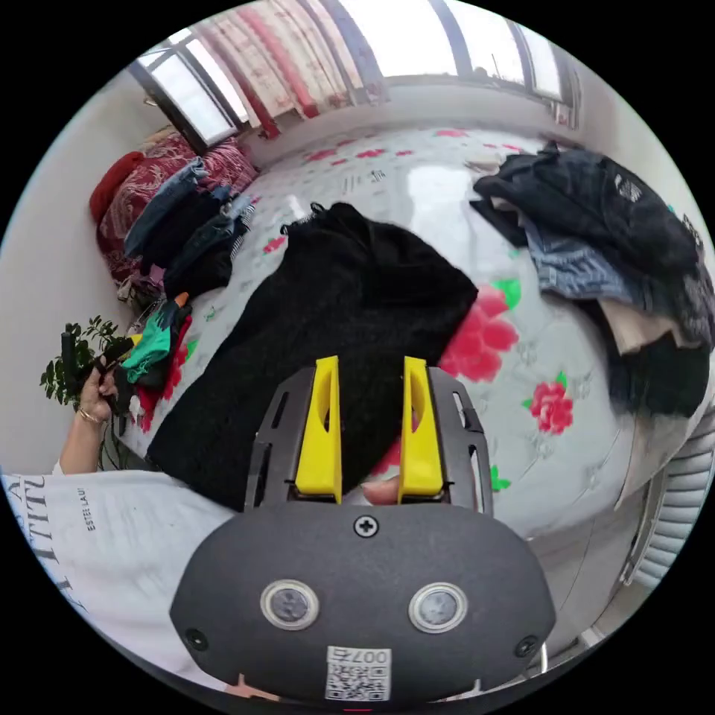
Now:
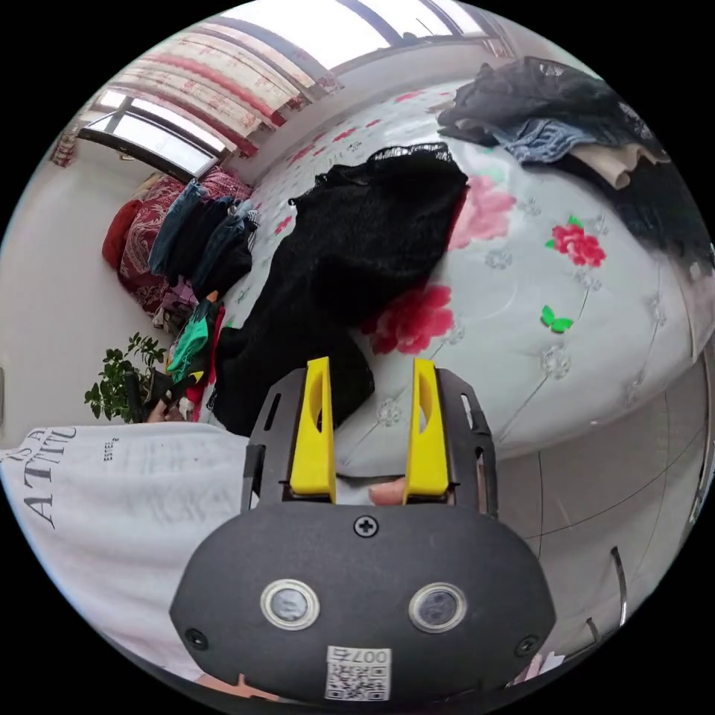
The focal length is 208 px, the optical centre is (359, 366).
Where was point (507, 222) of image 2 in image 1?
[498, 363]
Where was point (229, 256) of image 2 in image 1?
[209, 261]
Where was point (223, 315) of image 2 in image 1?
[188, 326]
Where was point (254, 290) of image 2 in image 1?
[227, 314]
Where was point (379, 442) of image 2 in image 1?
hidden
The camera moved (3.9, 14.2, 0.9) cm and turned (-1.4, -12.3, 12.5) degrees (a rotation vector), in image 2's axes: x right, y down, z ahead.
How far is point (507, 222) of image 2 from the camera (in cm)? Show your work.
Same point in image 1: (498, 363)
Lens distortion: too large to triangulate
Estimated depth ≈ 20.6 cm
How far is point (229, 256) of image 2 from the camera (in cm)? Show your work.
Same point in image 1: (209, 261)
Lens distortion: too large to triangulate
Estimated depth ≈ 61.0 cm
